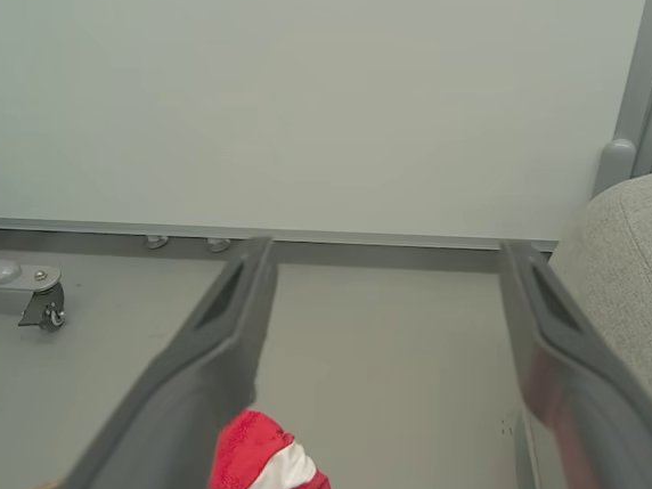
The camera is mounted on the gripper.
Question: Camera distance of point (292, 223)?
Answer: 832 mm

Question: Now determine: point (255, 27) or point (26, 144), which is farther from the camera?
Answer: Point (26, 144)

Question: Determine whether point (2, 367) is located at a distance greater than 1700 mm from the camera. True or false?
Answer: False

